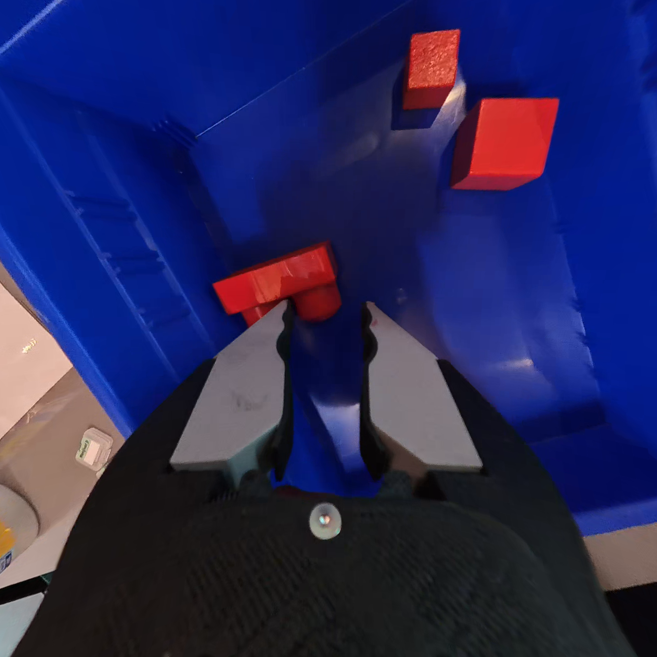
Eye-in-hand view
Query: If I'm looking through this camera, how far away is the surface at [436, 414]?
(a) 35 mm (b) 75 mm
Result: (b)
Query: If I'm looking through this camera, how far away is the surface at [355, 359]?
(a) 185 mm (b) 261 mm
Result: (a)
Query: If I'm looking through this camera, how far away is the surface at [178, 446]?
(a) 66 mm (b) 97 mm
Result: (a)
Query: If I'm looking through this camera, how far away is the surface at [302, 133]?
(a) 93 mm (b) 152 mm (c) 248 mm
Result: (b)
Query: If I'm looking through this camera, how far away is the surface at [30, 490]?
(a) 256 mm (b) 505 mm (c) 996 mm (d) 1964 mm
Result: (a)
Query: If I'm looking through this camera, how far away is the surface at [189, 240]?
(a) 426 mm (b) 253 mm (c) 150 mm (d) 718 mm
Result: (c)
